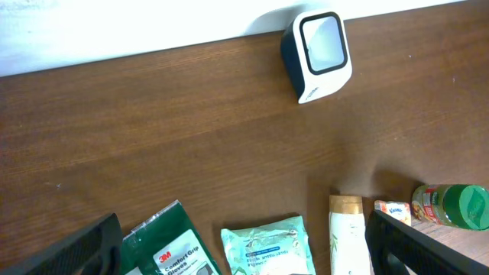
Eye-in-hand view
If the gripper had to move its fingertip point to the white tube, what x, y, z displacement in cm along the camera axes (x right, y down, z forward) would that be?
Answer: [15.3, 14.3, 26.0]
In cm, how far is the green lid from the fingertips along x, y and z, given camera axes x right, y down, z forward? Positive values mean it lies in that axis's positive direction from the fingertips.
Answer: [32.4, 5.6, 26.3]
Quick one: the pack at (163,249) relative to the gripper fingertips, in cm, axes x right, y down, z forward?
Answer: [-10.9, 11.7, 23.8]
